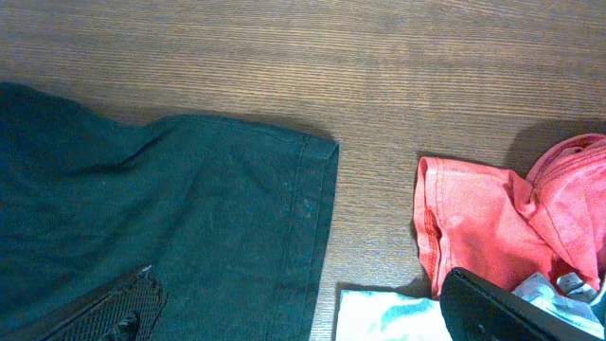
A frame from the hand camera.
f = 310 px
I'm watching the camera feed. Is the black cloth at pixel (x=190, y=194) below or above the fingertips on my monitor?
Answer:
above
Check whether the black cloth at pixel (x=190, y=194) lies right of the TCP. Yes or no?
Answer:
no
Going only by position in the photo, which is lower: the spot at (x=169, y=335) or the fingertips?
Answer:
the spot at (x=169, y=335)
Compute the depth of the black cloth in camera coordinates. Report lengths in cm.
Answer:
24.8
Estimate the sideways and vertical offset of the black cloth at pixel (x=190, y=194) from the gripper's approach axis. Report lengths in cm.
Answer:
8.9 left, 5.0 down
